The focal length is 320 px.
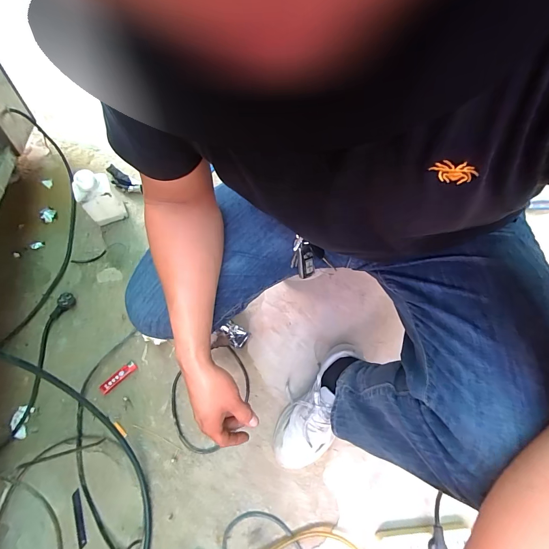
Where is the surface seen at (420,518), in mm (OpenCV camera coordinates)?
(286, 477, 621)

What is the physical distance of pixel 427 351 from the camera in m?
0.334

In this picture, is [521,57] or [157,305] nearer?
[521,57]

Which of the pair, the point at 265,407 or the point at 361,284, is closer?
the point at 265,407

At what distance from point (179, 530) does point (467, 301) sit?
0.664 m

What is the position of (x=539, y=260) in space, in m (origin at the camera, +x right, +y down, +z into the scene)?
(0.299, -0.016, 0.358)

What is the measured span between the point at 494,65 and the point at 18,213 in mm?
993

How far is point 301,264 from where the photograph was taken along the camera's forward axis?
50.8 centimetres

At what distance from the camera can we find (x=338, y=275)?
0.792 m

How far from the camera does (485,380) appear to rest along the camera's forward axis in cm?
26.2

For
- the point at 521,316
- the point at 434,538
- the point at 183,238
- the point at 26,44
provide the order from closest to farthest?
the point at 521,316 → the point at 183,238 → the point at 434,538 → the point at 26,44

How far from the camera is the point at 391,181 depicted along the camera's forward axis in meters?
0.215

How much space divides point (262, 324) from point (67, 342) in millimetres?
438

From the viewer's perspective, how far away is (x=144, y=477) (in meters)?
0.629

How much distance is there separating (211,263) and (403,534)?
63.1cm

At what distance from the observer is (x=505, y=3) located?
129mm

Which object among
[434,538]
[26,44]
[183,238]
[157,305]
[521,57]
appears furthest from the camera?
[26,44]

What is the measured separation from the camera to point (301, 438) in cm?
62.9

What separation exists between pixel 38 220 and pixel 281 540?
0.916m

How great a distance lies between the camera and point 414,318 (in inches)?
14.75

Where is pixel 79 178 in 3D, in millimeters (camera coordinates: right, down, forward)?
(-433, -213, 707)

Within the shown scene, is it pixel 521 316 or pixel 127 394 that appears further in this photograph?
pixel 127 394

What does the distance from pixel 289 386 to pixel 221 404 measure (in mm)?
302
